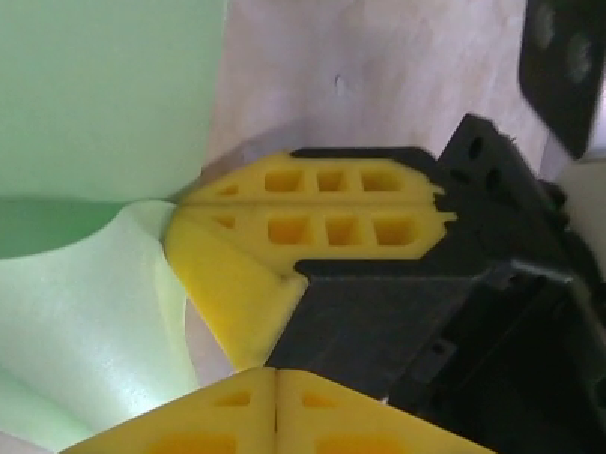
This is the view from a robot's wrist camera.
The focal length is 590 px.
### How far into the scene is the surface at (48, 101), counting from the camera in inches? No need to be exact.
4

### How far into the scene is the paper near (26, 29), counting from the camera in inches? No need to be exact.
4

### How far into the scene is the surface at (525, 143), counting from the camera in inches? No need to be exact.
20

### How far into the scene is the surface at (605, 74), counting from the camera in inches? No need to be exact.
4

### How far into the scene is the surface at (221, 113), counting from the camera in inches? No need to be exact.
6

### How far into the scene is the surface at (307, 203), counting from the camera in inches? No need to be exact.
6

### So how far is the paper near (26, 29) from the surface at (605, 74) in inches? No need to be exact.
4

